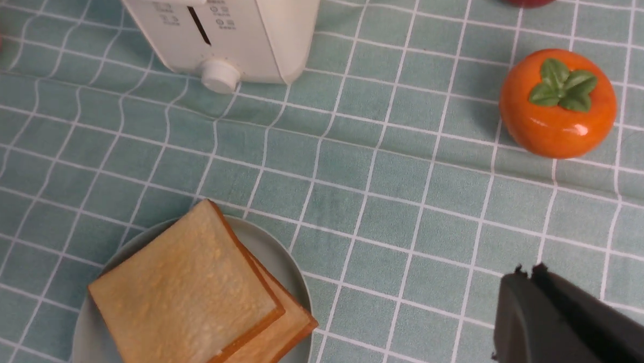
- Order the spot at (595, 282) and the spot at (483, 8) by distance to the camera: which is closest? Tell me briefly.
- The closer one is the spot at (595, 282).
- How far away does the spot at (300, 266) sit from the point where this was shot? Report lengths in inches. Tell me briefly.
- 15.7 inches from the camera.
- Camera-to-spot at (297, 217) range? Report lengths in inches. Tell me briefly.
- 16.4 inches or so.
